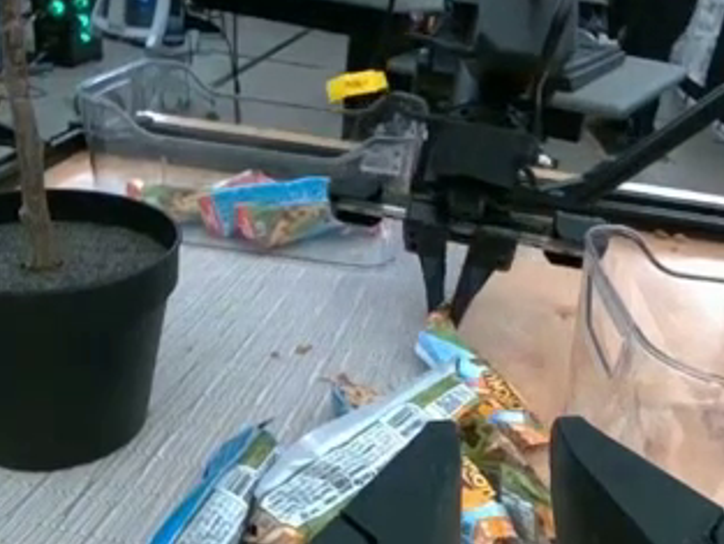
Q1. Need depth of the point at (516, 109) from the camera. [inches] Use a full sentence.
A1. From the viewpoint of this photo, the point at (516, 109) is 17.9 inches away.

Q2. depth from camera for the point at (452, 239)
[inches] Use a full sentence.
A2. In camera coordinates, the point at (452, 239) has a depth of 18.5 inches.

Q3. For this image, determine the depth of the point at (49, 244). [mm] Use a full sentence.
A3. Measured from the camera, the point at (49, 244) is 343 millimetres away.

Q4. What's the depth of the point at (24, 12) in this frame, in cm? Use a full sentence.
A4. The point at (24, 12) appears at a camera distance of 32.2 centimetres.

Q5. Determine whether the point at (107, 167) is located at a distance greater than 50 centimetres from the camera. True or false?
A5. True

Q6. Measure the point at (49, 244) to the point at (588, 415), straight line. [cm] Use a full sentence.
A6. A straight line from the point at (49, 244) to the point at (588, 415) would be 29.9 centimetres long.

